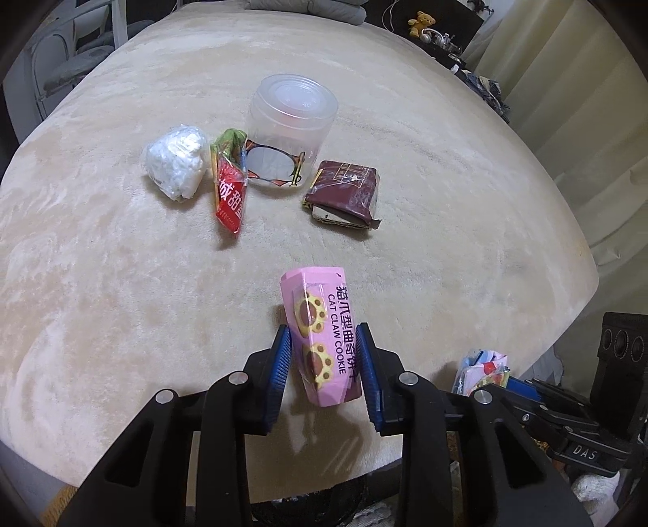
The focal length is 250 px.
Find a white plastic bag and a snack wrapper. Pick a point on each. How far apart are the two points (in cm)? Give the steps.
White plastic bag: pixel (176, 159), depth: about 12.8 cm
Snack wrapper: pixel (314, 293), depth: about 11.0 cm
Gap across the image: about 12.1 cm
Depth gap = 12.8 - 11.0 = 1.8 cm
Straight-line distance = sqrt(gap across the image^2 + depth gap^2) = sqrt(12.1^2 + 1.8^2) = 12.2 cm
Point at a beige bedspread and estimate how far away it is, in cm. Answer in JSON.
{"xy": [126, 297], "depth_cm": 11.9}
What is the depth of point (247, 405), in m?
0.069
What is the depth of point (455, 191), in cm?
26.4
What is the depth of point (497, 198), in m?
0.307
